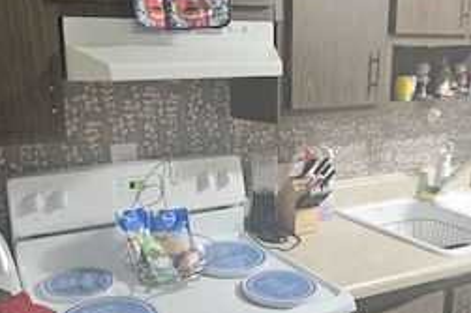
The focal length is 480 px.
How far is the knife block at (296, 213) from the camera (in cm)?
171.8
